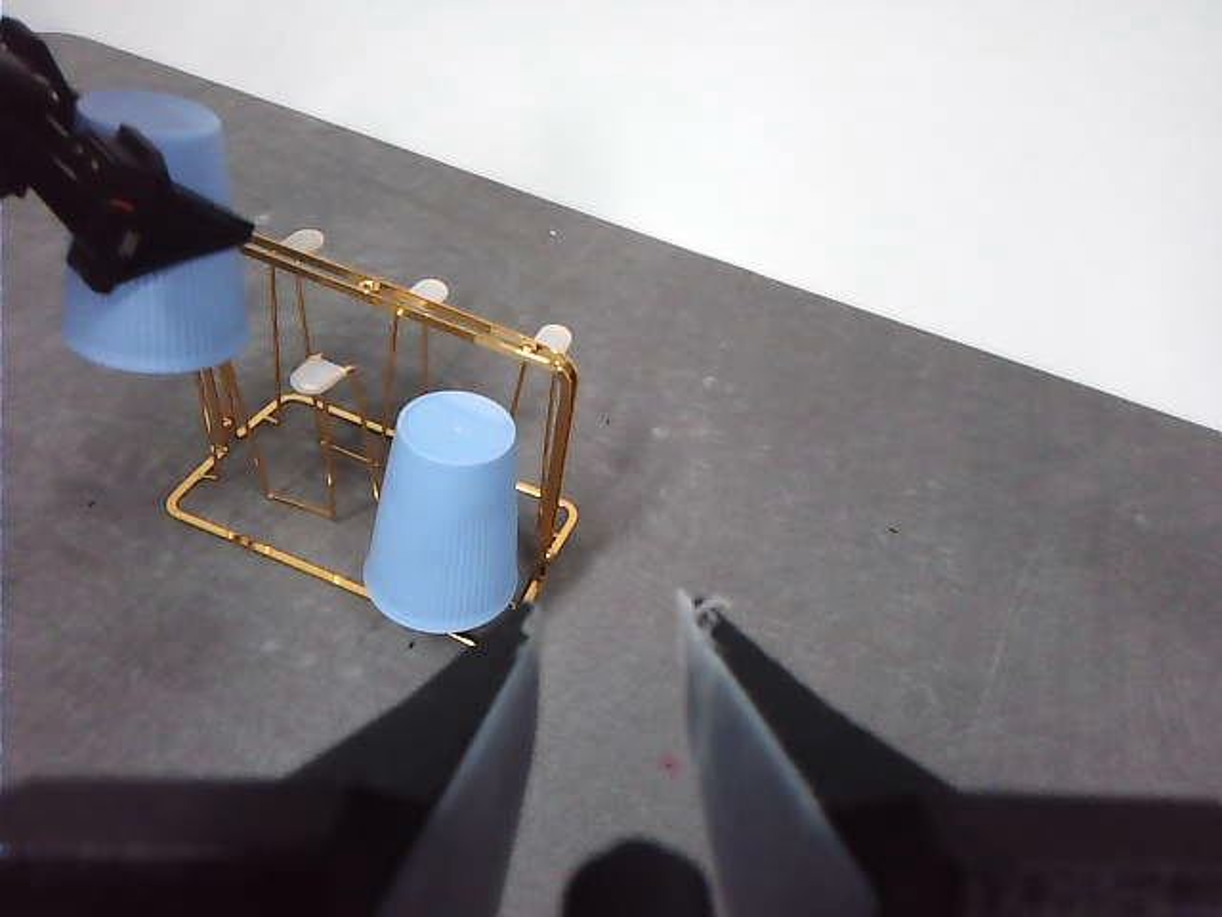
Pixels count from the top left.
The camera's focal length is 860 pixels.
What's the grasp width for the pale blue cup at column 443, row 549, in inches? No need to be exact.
about 3 inches
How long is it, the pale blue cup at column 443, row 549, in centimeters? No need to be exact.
about 12 centimeters
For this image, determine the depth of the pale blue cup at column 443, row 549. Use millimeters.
about 411 millimeters
